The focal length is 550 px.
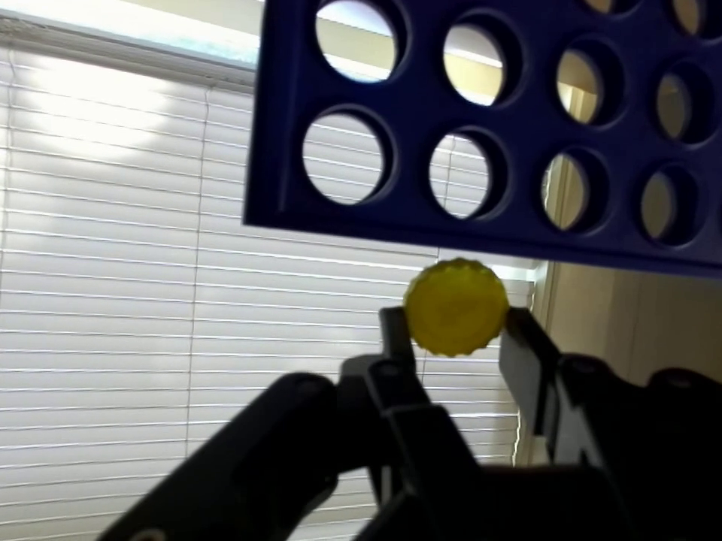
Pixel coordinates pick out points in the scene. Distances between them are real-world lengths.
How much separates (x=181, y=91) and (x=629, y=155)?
572mm

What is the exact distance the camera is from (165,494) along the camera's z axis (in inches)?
3.47

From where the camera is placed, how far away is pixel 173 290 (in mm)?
653

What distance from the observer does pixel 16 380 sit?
598 mm

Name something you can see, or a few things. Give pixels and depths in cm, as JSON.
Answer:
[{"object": "blue rack", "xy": [524, 131], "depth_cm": 16.7}, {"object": "yellow disc", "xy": [457, 308], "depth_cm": 15.8}]

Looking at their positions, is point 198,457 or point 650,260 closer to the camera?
point 198,457

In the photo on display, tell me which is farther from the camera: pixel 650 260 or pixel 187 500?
pixel 650 260

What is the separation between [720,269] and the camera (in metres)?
0.190

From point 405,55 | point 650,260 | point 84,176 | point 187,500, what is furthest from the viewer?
point 84,176

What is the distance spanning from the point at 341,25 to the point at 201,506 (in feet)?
2.251

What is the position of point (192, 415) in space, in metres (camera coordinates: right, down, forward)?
(-0.205, 0.178, 0.672)

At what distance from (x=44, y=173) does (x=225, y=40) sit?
0.257 m

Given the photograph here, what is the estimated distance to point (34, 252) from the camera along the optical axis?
1.953 ft

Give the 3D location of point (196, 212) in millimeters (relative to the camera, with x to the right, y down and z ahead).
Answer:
(-196, -69, 656)

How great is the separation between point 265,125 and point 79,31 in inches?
22.45

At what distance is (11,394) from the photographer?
23.50 inches

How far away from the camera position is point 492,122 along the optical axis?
0.536ft

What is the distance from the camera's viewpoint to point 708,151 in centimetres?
18.5
